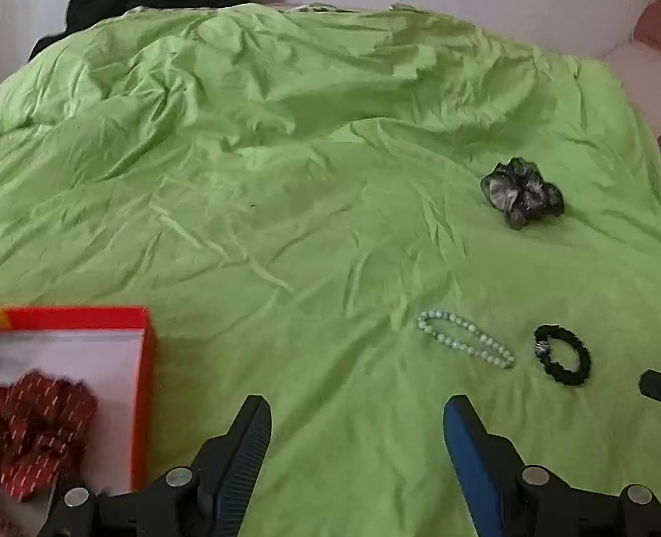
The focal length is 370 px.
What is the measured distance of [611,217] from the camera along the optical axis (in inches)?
15.13

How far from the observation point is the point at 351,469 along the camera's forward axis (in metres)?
0.175

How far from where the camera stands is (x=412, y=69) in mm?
419

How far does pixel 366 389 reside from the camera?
21.4 cm

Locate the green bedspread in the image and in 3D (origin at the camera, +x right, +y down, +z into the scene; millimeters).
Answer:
(300,218), at (-27, -45, 334)

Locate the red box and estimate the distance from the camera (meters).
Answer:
[147, 362], 0.197 meters

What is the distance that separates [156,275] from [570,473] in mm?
328

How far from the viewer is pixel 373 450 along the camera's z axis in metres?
0.184

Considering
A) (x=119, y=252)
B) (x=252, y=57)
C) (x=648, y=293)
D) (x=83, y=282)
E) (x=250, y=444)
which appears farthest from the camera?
(x=252, y=57)

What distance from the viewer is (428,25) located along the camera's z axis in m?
0.429

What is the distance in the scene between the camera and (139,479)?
0.143 meters

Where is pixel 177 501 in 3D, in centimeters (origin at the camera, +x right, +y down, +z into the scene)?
(-3.4, 4.8, 6.3)

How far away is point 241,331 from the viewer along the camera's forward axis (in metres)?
0.239

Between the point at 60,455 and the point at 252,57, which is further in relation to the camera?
the point at 252,57

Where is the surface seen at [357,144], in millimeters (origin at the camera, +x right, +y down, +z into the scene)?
(29, -144, 416)

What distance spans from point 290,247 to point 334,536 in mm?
217

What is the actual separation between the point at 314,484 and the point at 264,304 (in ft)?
0.425

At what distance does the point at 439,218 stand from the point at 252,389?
0.813 ft
